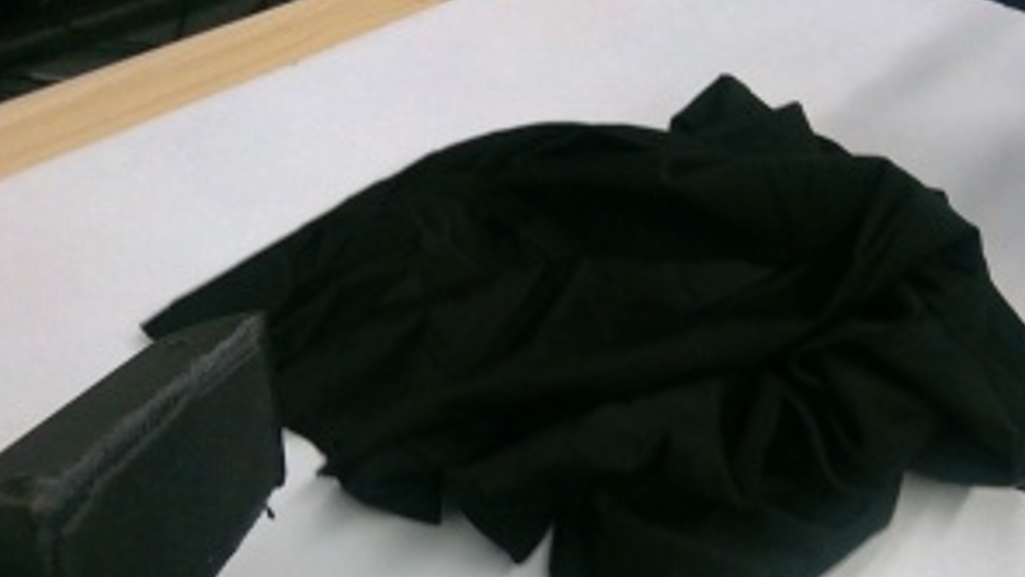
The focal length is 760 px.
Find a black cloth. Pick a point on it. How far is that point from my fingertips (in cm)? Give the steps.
Where the fingertips would meet: pixel (644, 339), depth ≈ 11.4 cm
Black cloth: pixel (637, 335), depth ≈ 22.5 cm
Ahead = object depth - fingertip depth = 22.5 - 11.4 = 11.1 cm
Right of the fingertips ≈ 0.7 cm
Down from the fingertips ≈ 0.6 cm
Straight-line distance = sqrt(ahead^2 + right^2 + down^2) = sqrt(11.1^2 + 0.7^2 + 0.6^2) = 11.1 cm
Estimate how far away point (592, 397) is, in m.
0.21
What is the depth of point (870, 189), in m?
0.24
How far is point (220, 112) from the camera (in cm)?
36.8
